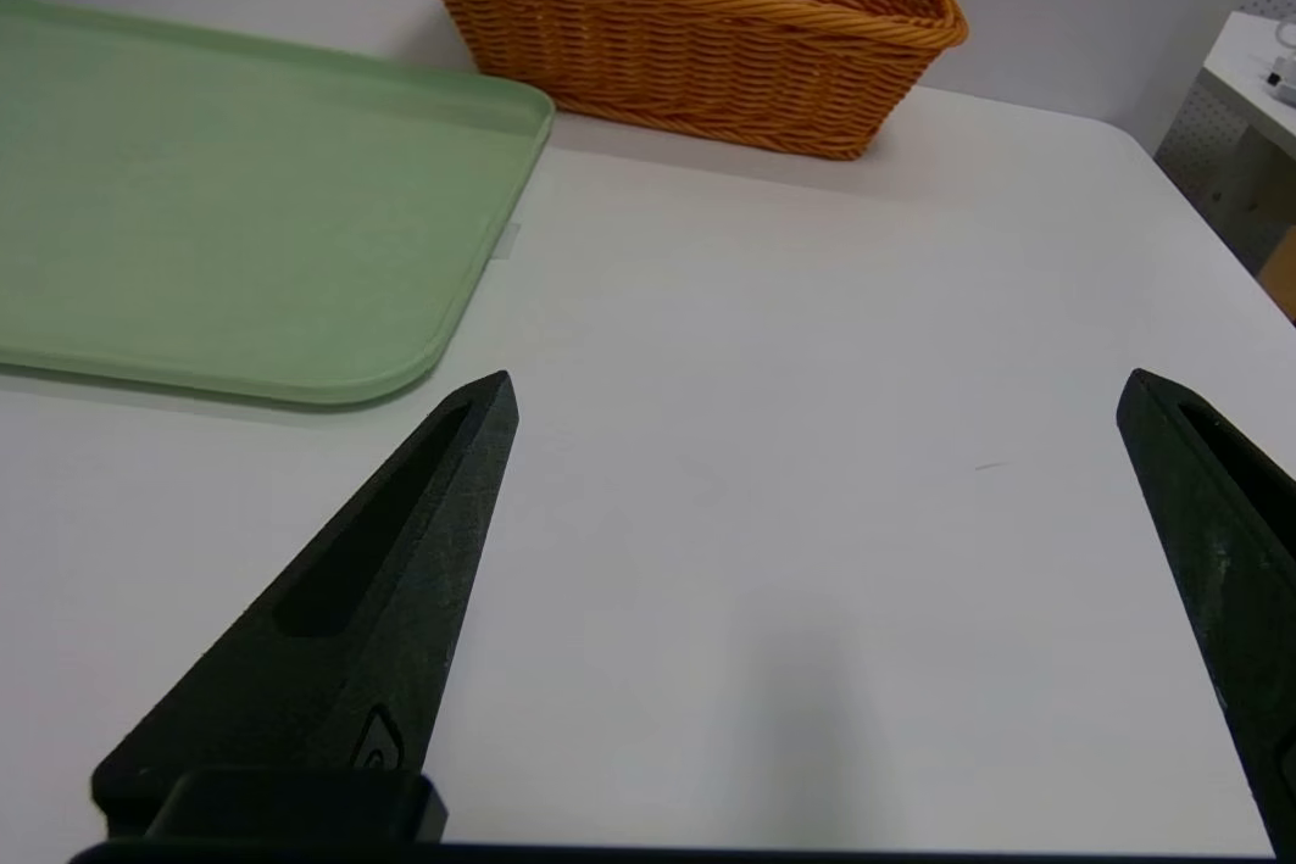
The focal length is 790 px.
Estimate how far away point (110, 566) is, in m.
0.204
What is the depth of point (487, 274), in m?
0.326
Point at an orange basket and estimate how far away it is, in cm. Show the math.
Pixel: (769, 67)
Edge pixels: (485, 73), (922, 73)
Span in pixels = 922 - 485 = 437 px
Real span ≈ 23.8 cm
Distance from the camera = focal length · real span / span in pixels = 790 · 23.8 / 437 = 43.0 cm
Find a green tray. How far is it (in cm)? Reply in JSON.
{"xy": [238, 191], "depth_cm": 33.5}
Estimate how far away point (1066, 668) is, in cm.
23.0
